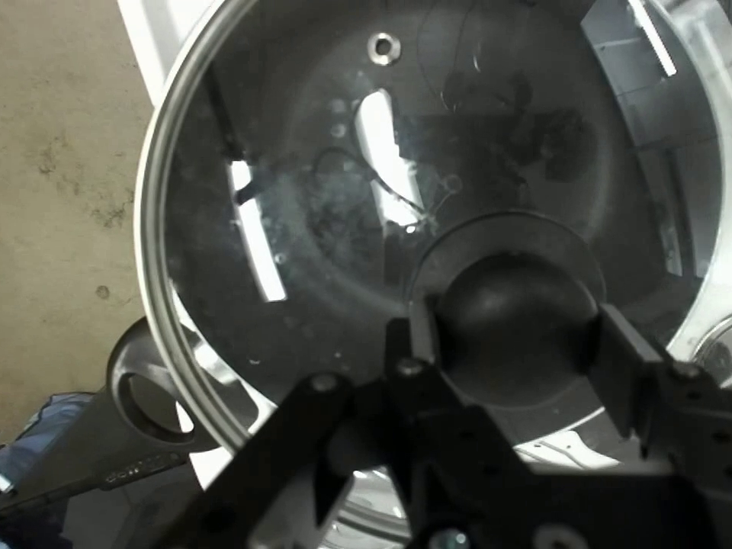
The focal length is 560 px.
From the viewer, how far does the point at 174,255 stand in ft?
0.695

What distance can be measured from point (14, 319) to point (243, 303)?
5.430ft

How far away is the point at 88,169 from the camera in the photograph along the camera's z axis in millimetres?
1406

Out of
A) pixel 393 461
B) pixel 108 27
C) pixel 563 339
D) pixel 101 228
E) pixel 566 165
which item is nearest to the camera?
pixel 393 461

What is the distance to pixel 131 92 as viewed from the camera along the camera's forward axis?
1.312m

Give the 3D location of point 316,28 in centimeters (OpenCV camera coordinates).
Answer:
(-1.6, -8.2, 18.9)

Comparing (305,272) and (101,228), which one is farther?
(101,228)

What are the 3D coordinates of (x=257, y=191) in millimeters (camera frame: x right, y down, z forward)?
(-39, -30, 207)

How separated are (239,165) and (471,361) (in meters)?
0.111

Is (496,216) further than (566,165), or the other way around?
(566,165)

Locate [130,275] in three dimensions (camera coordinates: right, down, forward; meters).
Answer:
(-0.608, 0.003, 1.499)

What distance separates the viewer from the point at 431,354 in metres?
0.134

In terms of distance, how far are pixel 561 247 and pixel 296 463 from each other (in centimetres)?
10.4

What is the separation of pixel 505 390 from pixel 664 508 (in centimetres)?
7.0

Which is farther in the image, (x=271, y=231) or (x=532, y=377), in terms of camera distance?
(x=271, y=231)

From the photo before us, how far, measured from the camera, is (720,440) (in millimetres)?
92

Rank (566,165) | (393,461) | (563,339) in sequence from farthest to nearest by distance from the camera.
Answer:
(566,165), (563,339), (393,461)

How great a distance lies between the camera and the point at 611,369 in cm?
14.4

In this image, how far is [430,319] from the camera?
6.00 inches

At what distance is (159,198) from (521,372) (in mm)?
137

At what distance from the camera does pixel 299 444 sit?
10.2 cm

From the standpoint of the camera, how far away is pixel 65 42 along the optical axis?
1293mm

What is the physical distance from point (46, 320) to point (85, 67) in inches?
27.24
